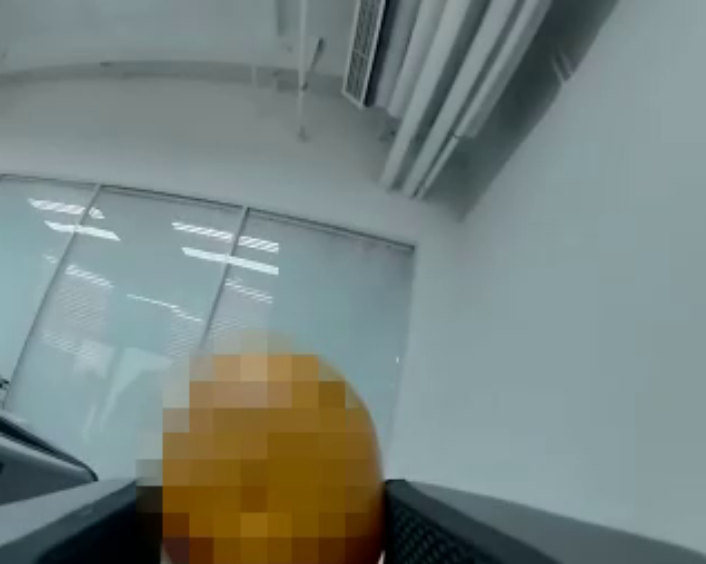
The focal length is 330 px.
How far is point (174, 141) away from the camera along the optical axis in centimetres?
209.8

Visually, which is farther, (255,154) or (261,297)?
(255,154)

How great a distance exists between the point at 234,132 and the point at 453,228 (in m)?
1.639

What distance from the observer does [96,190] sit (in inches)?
72.22

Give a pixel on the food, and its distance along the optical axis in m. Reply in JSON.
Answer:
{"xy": [275, 484], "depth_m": 0.062}

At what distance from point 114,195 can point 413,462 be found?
95.77 inches

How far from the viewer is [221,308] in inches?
68.31

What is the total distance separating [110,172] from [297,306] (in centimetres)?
161.4

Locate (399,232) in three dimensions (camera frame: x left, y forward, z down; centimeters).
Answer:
(-29.5, 214.4, -30.6)

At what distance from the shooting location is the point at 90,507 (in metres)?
0.045

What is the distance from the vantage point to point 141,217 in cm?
183.7

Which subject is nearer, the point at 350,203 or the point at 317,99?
the point at 350,203

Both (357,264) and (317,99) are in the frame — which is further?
(317,99)

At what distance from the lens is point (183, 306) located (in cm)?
168.3

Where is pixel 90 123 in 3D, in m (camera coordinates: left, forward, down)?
(1.981, 2.038, -1.326)

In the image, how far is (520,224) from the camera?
1.536 metres

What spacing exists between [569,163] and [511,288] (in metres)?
0.556

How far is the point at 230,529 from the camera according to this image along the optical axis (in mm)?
54
